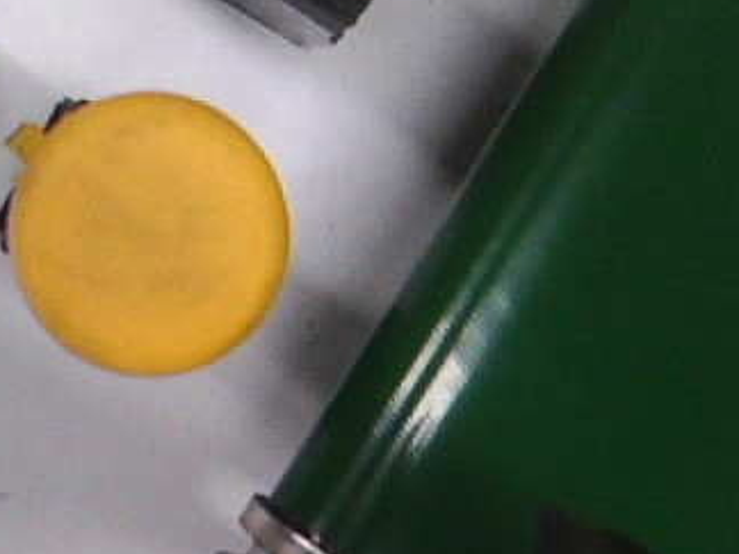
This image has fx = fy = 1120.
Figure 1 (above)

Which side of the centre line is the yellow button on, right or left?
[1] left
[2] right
1
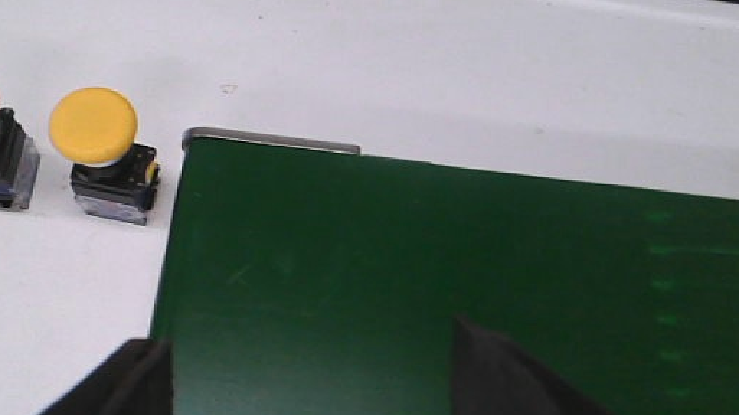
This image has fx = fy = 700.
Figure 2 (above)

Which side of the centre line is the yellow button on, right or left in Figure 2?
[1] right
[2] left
2
